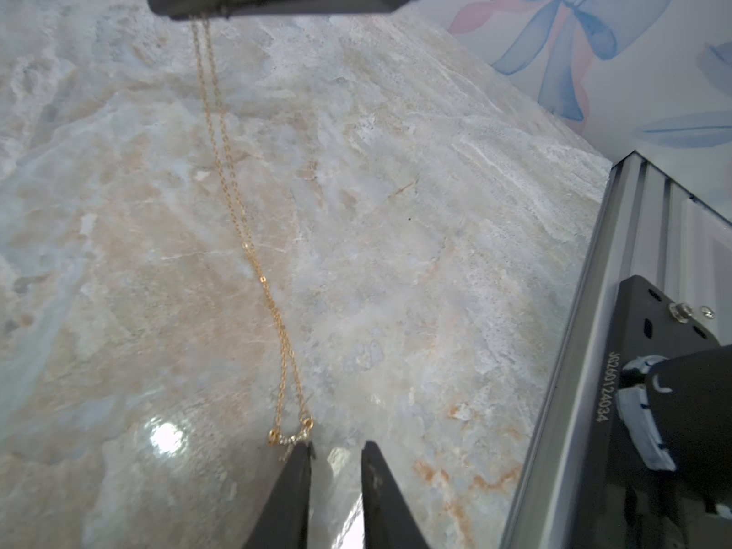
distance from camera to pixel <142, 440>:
96 millimeters
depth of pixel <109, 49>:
167 millimeters
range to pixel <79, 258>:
112 millimeters
